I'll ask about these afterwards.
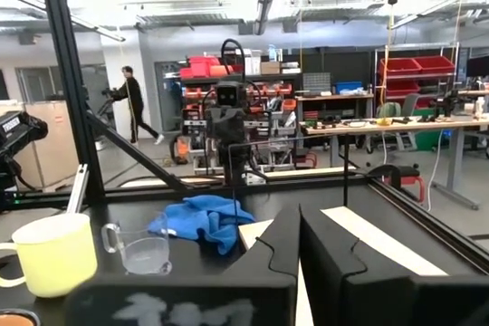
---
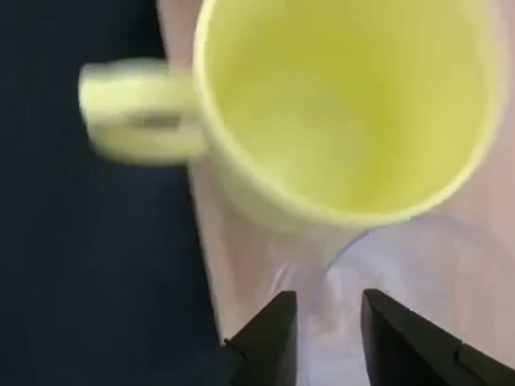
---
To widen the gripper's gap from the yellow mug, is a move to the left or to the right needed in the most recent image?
Left.
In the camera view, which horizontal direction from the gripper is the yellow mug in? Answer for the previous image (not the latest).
Left.
